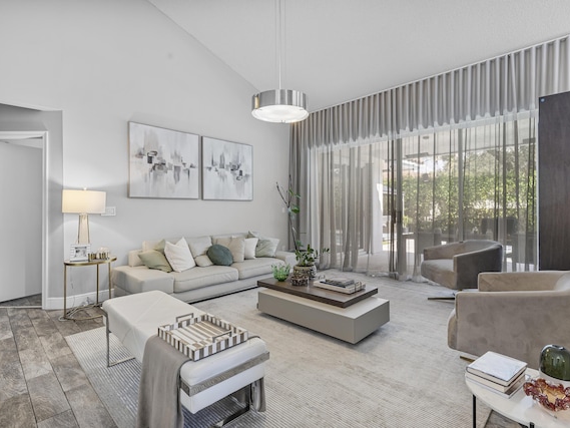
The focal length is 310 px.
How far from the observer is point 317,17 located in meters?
4.17

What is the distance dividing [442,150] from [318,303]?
317 cm

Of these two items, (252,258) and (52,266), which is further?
(252,258)

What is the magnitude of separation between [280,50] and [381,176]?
2678 mm

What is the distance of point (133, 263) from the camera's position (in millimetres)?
4303

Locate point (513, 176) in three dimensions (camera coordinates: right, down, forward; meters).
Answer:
(2.99, -0.48, 3.98)

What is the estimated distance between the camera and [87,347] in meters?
2.81

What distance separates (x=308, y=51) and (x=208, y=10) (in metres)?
1.55

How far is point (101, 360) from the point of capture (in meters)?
2.56

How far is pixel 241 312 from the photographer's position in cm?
368

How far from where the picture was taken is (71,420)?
72.6 inches

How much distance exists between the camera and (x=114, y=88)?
4294 millimetres

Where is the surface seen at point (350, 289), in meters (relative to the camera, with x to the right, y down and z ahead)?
(0.64, 0.74, 3.04)

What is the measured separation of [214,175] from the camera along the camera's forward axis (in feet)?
17.6

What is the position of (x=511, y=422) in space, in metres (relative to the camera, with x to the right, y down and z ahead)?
(1.32, 1.21, 1.77)

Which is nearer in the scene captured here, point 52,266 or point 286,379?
point 286,379

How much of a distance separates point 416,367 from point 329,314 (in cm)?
81

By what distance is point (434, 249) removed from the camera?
4.35 m

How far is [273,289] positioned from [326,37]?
361 centimetres

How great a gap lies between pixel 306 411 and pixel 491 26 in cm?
452

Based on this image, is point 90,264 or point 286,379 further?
point 90,264

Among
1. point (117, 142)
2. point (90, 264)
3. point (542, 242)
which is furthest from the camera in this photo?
point (117, 142)

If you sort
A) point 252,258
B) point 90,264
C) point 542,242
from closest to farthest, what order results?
1. point 542,242
2. point 90,264
3. point 252,258
